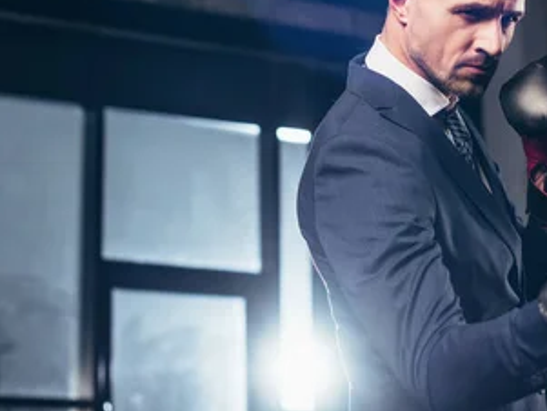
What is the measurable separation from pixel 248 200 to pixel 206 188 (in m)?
0.21

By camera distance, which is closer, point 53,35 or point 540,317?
point 540,317

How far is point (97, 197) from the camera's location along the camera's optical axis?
5285mm

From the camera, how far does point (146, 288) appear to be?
17.6 feet

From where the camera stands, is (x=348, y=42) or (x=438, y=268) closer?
(x=438, y=268)

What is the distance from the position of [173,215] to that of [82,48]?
77cm

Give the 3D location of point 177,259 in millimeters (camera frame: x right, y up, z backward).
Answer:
(-386, -215, -5473)

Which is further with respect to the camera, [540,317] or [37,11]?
[37,11]

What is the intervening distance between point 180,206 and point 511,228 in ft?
12.8

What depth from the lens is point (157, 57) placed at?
563cm

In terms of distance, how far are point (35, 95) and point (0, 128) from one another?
0.20 m

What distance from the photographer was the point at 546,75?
5.76 feet

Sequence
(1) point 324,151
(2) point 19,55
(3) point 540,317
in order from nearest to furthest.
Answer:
(3) point 540,317, (1) point 324,151, (2) point 19,55

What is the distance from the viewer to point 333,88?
5.98 metres

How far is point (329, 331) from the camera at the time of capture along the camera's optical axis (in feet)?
18.4

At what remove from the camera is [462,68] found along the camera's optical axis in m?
1.53

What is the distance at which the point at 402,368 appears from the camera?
1453mm

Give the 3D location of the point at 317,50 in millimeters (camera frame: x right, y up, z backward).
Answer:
(189, 675, -5855)

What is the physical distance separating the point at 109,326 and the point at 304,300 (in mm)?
882

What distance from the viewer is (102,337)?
5.24 meters

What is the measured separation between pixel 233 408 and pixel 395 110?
3948mm

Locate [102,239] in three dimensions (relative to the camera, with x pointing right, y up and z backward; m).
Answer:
(-0.66, -0.13, -5.30)

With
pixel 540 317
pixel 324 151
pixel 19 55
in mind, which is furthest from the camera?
pixel 19 55
